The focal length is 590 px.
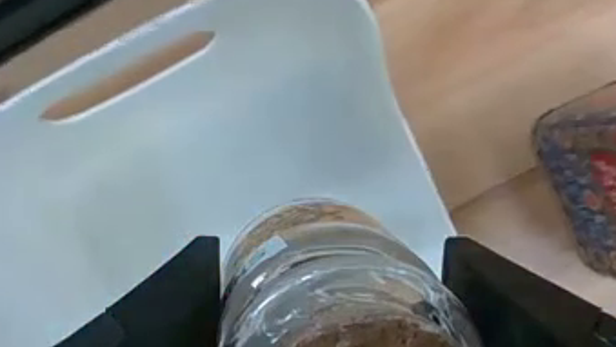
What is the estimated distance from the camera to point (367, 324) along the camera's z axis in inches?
2.89

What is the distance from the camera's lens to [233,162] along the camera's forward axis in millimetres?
227

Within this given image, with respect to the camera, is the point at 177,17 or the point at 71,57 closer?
the point at 177,17

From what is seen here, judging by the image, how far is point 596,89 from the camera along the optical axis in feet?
0.727

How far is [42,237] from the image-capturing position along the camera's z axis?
0.657 feet

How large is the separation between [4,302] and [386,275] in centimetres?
13.9

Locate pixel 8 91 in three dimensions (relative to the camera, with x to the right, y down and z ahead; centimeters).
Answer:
(-12.4, -3.4, 23.6)

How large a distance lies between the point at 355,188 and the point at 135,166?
0.086 m

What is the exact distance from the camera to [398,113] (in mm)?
170

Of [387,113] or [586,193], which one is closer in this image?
[387,113]

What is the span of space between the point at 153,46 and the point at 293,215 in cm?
7.4

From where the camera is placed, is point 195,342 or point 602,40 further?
point 602,40

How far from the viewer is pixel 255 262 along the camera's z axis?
0.315 ft

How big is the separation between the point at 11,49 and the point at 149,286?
0.183 meters

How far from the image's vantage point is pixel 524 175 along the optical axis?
0.738 ft

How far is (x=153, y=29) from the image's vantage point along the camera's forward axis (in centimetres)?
15.3

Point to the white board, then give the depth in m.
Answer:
[133,155], 0.229 m

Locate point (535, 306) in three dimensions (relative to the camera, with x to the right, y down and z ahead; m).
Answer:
(0.030, 0.017, 0.078)
